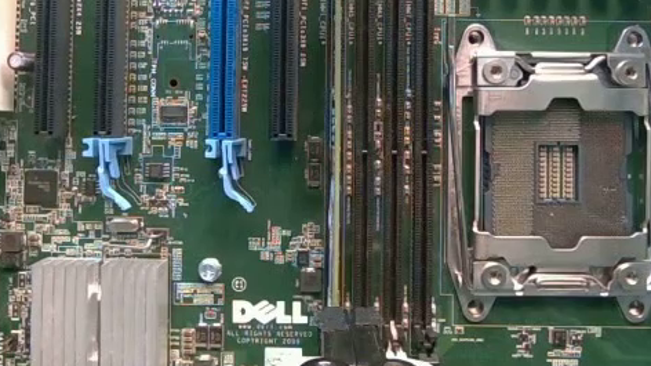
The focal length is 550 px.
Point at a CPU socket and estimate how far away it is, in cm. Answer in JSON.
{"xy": [559, 210], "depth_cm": 18.8}
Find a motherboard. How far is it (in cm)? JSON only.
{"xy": [273, 58], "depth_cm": 18.7}
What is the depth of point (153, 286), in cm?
18.5
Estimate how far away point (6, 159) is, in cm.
19.4
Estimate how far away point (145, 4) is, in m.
0.196
